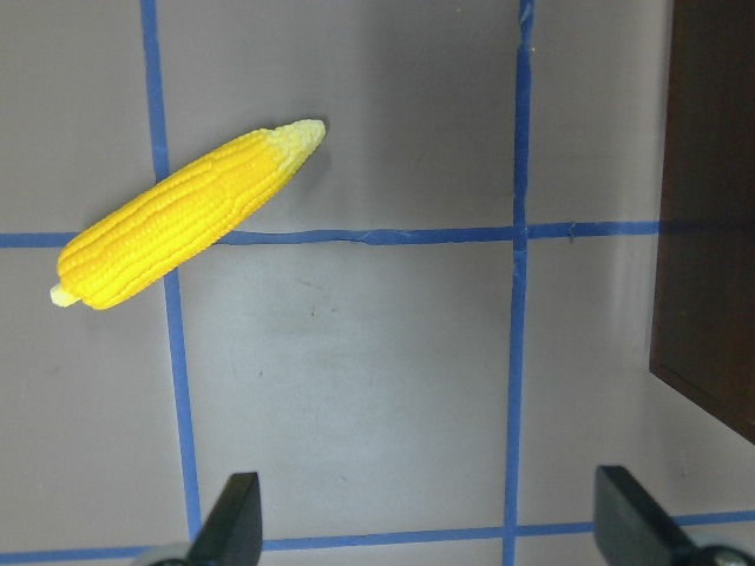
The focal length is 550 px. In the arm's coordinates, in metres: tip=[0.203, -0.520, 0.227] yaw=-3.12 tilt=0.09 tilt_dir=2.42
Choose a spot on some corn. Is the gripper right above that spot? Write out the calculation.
Corn: pixel (119, 256)
Where the gripper would land: (379, 310)
Offset right in the image ≈ -0.155 m
Offset up in the image ≈ 0.050 m
Image right, in the arm's axes = (cos(yaw), sin(yaw)) = (cos(-3.12), sin(-3.12)) = (-1.000, -0.022)
Image up, in the arm's axes = (-sin(yaw), cos(yaw)) = (0.022, -1.000)
Move = offset right × image right + offset up × image up = -0.155 × (-1.000, -0.022) + 0.050 × (0.022, -1.000) = (0.156, -0.047) m
Target = tip + move = (0.203, -0.520) + (0.156, -0.047) = (0.359, -0.567) m
Distance to move = √(0.156² + (-0.047)²) = 0.163 m
Lined up (within 0.02 m)? 0.163 ≥ 0.02, so no
